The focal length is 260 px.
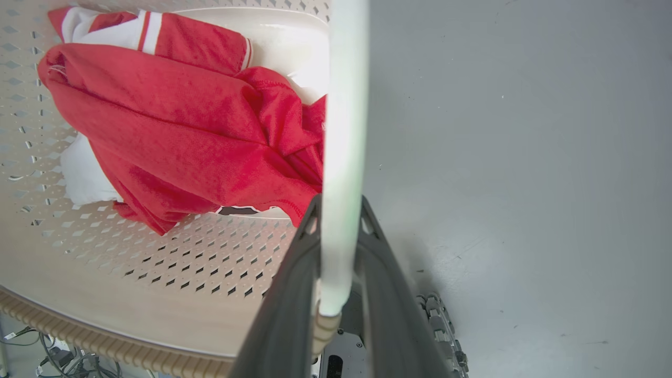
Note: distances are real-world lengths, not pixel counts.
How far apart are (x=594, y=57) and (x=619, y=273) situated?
1.124 feet

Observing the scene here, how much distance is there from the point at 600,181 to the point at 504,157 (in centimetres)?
14.6

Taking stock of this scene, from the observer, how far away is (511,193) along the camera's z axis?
413 millimetres

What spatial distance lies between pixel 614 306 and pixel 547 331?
4.46 inches

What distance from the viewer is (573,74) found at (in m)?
0.37

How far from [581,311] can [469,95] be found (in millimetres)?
412

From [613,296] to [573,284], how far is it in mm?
69

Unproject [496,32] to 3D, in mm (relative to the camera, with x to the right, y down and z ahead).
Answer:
(246, -232, 384)

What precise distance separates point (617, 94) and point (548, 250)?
9.99 inches

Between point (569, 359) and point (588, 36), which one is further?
point (569, 359)

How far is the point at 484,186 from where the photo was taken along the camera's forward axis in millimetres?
420

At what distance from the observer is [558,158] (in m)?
0.39

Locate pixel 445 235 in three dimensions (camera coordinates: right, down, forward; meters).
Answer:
(0.193, 0.087, 0.448)

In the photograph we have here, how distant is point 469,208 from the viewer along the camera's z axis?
0.43m

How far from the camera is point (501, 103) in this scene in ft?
1.30

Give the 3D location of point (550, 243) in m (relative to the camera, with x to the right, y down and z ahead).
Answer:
(0.354, 0.095, 0.412)

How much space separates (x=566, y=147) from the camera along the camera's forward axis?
385 millimetres

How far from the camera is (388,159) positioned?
0.45m

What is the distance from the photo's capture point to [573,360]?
43.7cm
